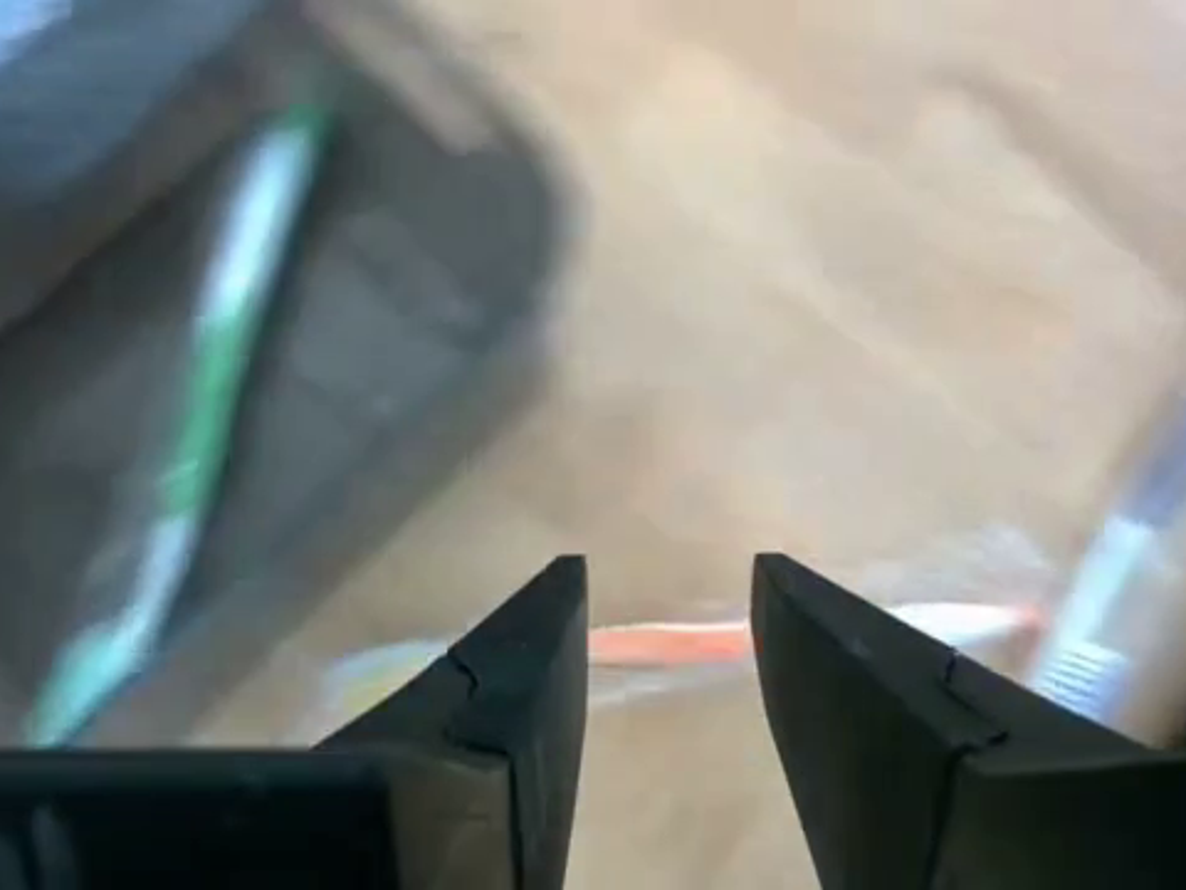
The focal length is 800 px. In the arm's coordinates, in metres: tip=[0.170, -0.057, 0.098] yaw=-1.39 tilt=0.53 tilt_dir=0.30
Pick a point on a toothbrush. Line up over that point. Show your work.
Toothbrush: at (1076, 671)
Where the gripper would land: (656, 584)
Offset right in the image ≈ 0.108 m
Offset up in the image ≈ -0.022 m
Image right, in the arm's axes = (cos(yaw), sin(yaw)) = (cos(-1.39), sin(-1.39)) = (0.180, -0.984)
Image up, in the arm's axes = (-sin(yaw), cos(yaw)) = (0.984, 0.180)
Move = offset right × image right + offset up × image up = 0.108 × (0.180, -0.984) + (-0.022) × (0.984, 0.180) = (-0.002, -0.110) m
Goal = tip + move = (0.170, -0.057) + (-0.002, -0.110) = (0.168, -0.167) m
Distance to move = √((-0.002)² + (-0.110)²) = 0.110 m
Lined up to begin with (within 0.02 m)? 0.110 ≥ 0.02, so no
